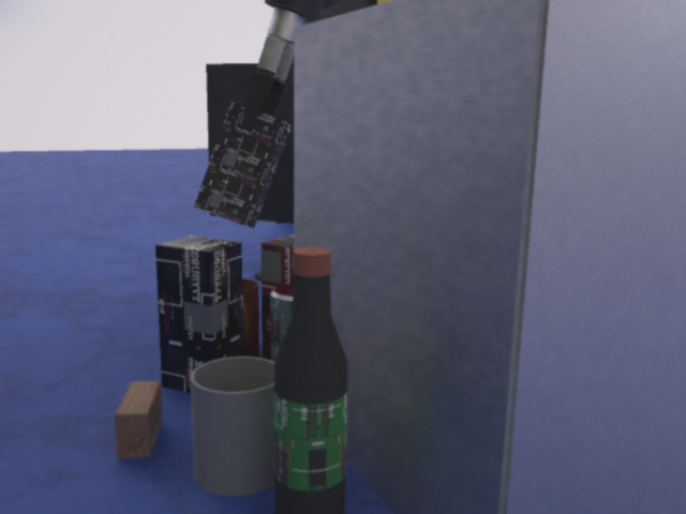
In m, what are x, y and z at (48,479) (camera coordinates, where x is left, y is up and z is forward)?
(0.273, -0.206, 0.610)

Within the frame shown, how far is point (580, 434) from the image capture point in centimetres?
44.1

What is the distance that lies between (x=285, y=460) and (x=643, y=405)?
0.27m

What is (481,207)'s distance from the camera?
0.42 metres

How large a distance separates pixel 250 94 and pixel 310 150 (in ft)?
1.08

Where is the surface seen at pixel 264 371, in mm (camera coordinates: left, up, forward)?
(77, -112, 645)

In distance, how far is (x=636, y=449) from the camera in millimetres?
470

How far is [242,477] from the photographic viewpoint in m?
0.59

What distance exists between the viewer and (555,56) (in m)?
0.37

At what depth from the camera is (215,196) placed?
3.309 feet

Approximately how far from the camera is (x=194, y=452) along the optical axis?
60.4cm

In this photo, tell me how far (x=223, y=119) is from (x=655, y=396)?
1.08 meters

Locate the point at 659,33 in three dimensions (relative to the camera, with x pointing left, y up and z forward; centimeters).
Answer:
(-19.1, 13.5, 39.6)

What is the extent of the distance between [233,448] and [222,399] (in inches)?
1.82

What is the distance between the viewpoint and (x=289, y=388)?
513mm

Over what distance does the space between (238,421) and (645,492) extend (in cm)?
32.9

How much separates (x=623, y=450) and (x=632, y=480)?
0.099ft

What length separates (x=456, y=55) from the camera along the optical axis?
17.05 inches
